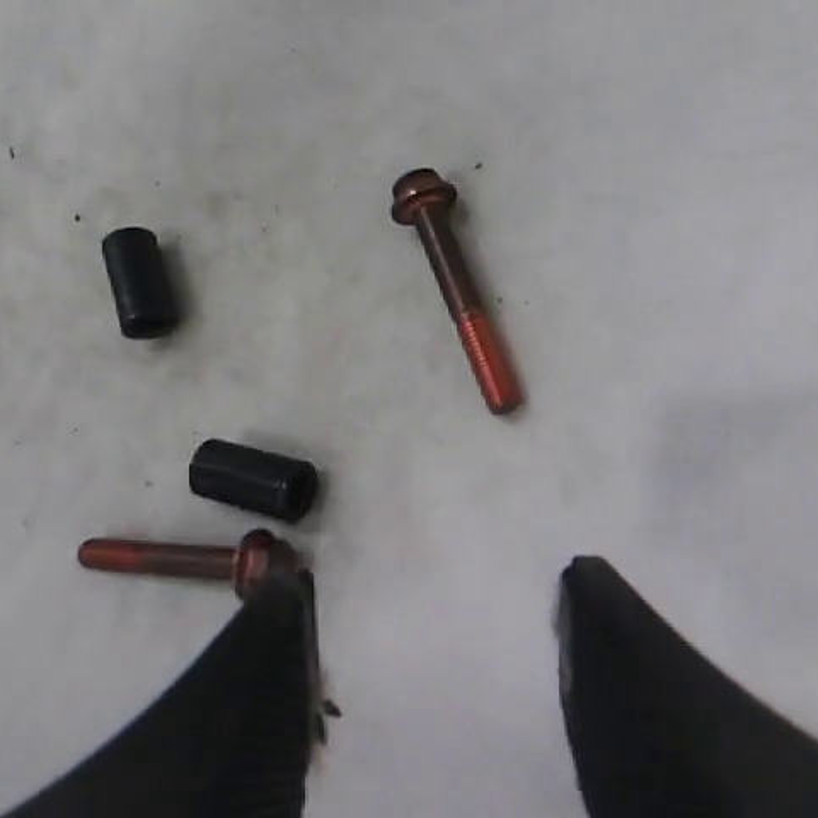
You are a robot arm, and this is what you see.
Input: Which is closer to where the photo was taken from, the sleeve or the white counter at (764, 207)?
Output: the white counter
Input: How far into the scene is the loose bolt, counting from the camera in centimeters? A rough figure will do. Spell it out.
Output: twenty-two centimetres
